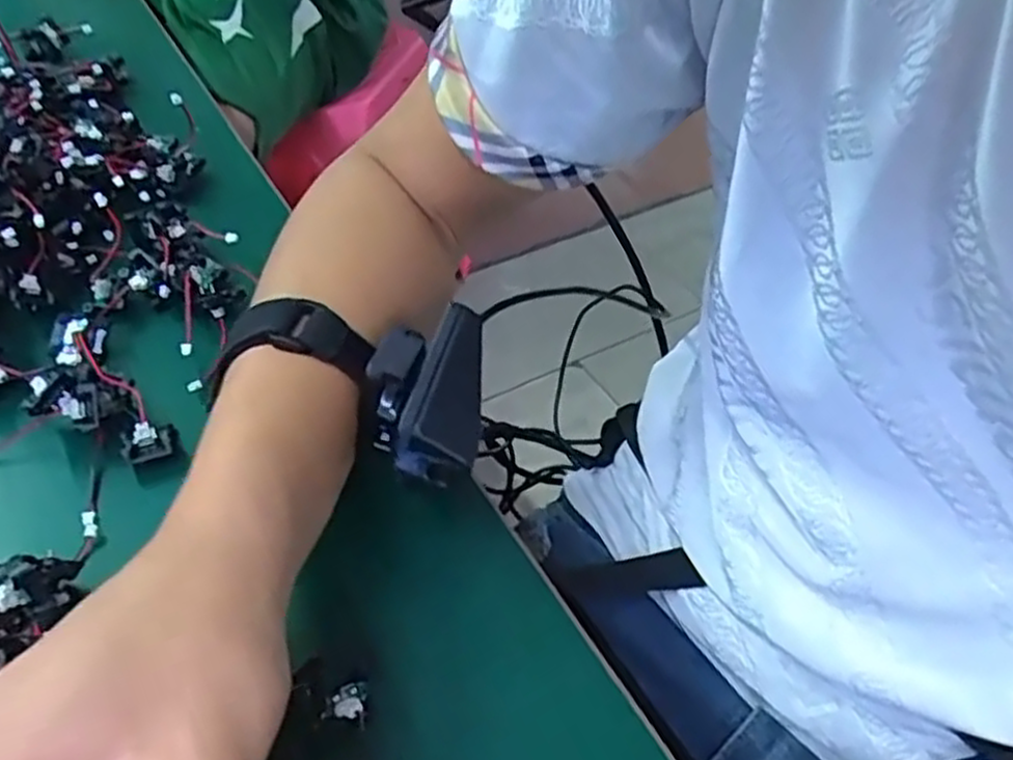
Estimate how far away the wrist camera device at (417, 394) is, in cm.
29.2
